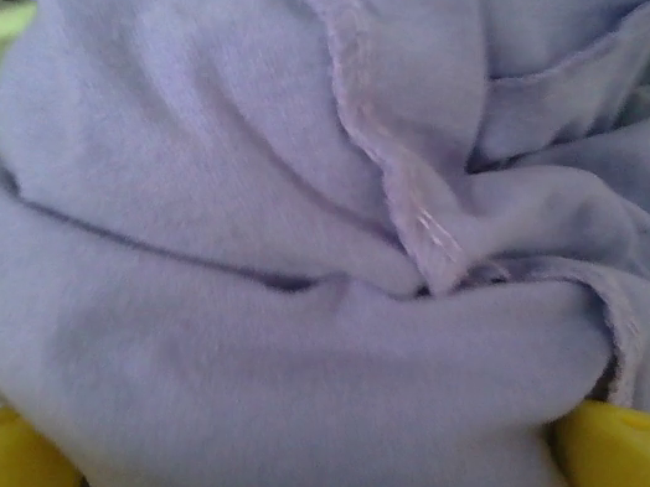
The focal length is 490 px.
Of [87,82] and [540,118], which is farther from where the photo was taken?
[540,118]

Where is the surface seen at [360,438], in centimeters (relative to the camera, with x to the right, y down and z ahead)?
(0.5, 2.8, 6.9)

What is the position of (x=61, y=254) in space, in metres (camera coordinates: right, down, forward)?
(-0.038, 0.002, 0.069)

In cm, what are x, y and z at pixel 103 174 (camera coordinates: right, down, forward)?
(-3.2, -1.0, 6.9)

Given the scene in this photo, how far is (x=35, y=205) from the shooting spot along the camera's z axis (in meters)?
0.073

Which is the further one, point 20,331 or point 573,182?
point 573,182

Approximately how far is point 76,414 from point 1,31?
7.0cm

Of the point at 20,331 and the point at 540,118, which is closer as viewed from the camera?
the point at 20,331

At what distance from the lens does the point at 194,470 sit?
0.066 metres

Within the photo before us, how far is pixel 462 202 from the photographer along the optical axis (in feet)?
0.282

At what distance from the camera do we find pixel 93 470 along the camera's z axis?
67mm

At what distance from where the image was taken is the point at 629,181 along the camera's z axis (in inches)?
4.52

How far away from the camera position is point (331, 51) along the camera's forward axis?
0.071 m

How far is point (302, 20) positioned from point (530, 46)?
1.93 inches

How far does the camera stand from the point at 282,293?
0.075 m

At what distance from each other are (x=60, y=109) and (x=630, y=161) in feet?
0.390

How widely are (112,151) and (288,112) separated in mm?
26

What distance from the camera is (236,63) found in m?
0.071

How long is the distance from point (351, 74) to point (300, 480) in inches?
2.31

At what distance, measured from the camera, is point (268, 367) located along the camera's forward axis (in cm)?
6.9

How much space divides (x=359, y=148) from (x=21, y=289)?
0.054 m
